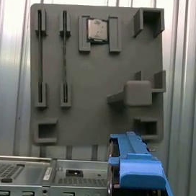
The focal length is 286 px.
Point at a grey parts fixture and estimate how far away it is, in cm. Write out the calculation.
Location: (97, 70)
Endpoints: (97, 147), (99, 5)
Size in pixels = √((99 − 97)² + (147 − 5)²) = 142 px
Physical size ≈ 22.2 cm
Depth = focal length × physical size / size in pixels = 286 × 22.2 / 142 = 44.7 cm
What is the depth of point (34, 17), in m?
0.428
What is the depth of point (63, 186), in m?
0.272
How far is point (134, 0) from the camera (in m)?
0.470
